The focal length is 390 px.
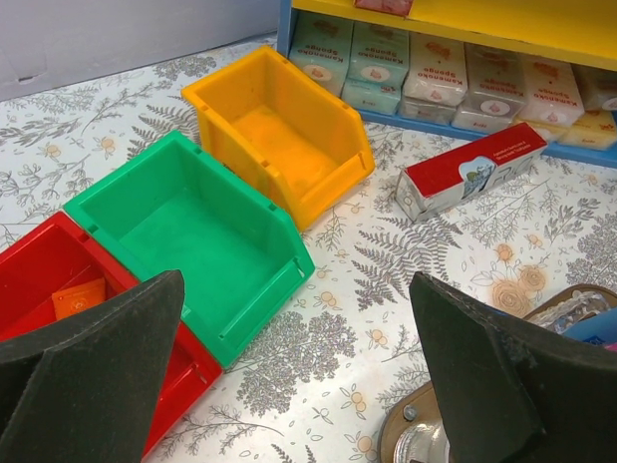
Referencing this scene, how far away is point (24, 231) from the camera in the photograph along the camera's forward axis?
0.377 meters

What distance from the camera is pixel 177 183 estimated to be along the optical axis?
0.400 meters

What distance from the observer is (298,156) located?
1.512ft

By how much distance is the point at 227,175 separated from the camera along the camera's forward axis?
0.344m

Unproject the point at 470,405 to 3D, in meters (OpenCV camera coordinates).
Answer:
(0.041, 0.044, 0.099)

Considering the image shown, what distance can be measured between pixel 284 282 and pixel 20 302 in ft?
0.739

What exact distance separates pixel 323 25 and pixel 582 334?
0.423 m

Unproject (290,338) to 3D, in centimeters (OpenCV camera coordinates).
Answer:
(-1.7, 9.9, 36.1)

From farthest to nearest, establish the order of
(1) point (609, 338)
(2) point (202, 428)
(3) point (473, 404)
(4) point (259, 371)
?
(4) point (259, 371), (2) point (202, 428), (1) point (609, 338), (3) point (473, 404)

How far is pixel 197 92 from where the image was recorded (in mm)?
391

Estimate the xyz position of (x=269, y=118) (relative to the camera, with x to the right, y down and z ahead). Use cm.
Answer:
(-4.8, -14.0, 48.4)

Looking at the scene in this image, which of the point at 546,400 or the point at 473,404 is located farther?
the point at 473,404

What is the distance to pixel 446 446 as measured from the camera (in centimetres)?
21.8

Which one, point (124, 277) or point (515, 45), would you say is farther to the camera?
point (515, 45)

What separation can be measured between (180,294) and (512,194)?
452 mm

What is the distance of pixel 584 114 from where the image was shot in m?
0.504

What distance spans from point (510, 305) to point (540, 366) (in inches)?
14.92

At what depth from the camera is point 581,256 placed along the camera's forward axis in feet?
1.470

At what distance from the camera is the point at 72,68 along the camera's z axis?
48.0cm

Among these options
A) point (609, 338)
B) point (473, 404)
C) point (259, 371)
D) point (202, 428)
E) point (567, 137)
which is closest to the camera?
point (473, 404)

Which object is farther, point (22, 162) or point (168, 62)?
point (168, 62)

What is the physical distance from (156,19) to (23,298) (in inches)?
14.57

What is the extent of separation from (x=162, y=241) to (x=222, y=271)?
0.068 meters
